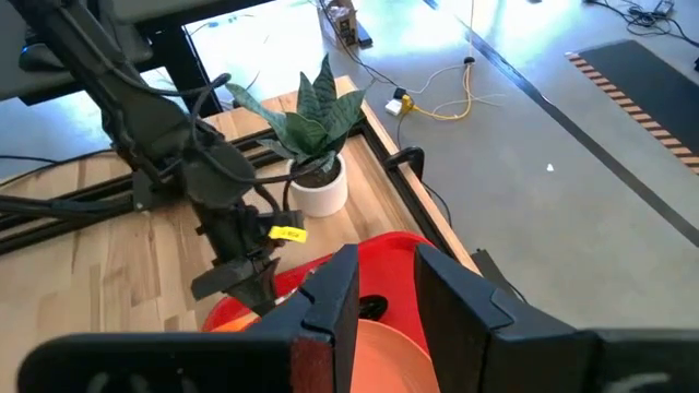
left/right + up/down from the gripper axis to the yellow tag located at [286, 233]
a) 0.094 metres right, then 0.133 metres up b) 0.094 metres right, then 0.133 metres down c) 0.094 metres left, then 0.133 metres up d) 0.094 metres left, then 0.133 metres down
d) 0.094 metres left, then 0.133 metres down

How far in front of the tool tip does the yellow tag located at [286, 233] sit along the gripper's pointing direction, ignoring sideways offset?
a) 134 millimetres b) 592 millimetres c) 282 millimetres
c) 282 millimetres

